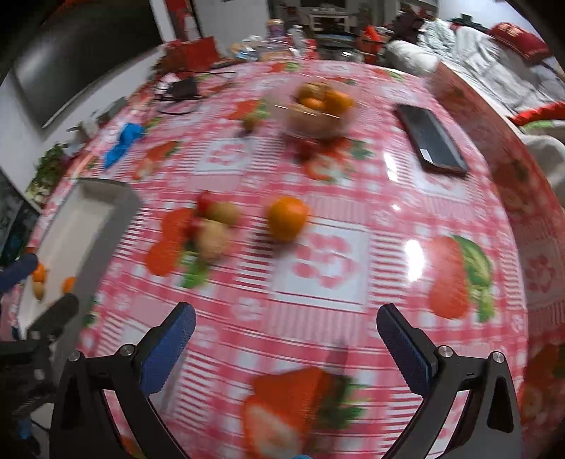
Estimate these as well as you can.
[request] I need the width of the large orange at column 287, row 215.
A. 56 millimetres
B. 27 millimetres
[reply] B
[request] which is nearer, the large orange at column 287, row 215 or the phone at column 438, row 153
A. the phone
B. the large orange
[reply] B
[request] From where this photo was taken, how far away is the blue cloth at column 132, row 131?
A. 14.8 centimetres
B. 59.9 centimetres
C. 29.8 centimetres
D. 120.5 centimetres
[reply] C
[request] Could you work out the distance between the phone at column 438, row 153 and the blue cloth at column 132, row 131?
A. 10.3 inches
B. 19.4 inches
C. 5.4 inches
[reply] B
